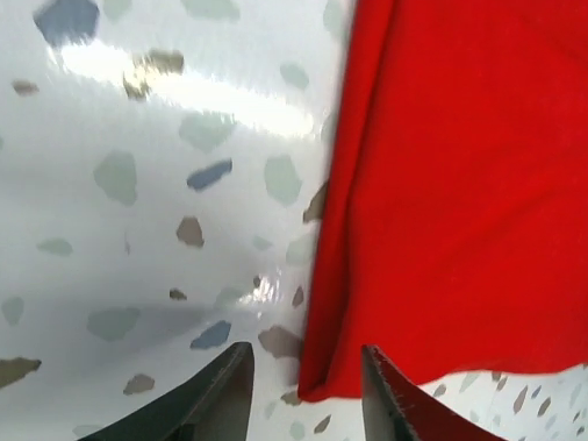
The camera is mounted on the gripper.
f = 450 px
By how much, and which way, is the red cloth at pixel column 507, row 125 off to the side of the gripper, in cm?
right: 9.1 cm
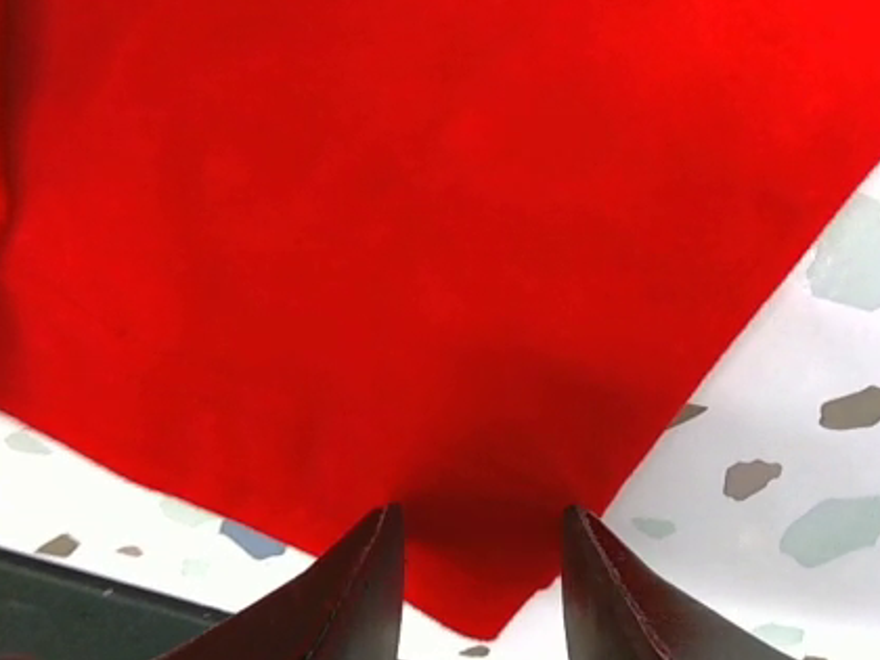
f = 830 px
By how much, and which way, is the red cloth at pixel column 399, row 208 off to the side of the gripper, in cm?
left: 1.3 cm
